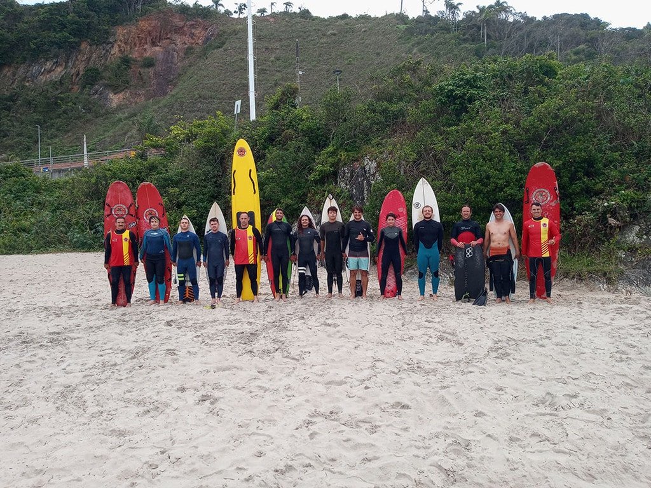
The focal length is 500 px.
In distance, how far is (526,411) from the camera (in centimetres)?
357

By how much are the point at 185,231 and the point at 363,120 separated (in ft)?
24.0

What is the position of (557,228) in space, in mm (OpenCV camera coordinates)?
(3225, -216, 6992)

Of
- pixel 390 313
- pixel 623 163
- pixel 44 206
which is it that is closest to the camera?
pixel 390 313

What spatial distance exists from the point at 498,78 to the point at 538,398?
35.0 feet

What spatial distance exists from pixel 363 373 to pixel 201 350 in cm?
168

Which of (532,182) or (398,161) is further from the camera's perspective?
(398,161)

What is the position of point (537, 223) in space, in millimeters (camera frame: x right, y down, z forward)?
(2864, -271, 6805)

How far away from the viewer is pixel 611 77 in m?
11.0

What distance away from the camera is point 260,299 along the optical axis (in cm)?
761

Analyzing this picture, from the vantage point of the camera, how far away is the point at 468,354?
4633mm

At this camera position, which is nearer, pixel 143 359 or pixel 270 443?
pixel 270 443

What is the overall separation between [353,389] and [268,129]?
12.8 metres

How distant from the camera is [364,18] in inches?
1781

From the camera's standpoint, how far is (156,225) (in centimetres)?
745

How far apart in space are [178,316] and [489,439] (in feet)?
14.3

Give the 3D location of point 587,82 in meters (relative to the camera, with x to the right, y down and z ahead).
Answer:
(5.69, -3.51, 10.93)

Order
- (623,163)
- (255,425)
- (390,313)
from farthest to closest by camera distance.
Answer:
(623,163), (390,313), (255,425)

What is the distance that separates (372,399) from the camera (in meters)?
3.79

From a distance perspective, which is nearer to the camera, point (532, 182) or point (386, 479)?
point (386, 479)

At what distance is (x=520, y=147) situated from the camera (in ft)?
34.3

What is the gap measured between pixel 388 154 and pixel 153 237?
21.2 ft

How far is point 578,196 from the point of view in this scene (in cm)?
973
